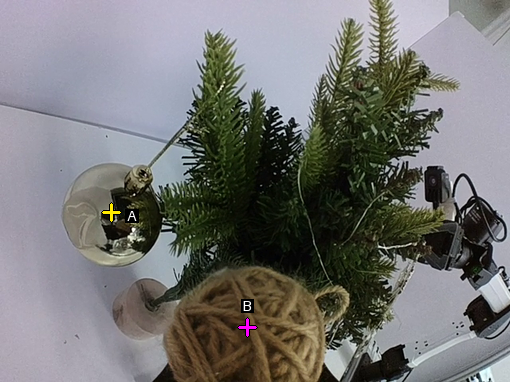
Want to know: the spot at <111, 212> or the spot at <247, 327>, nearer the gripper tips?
The spot at <247, 327>.
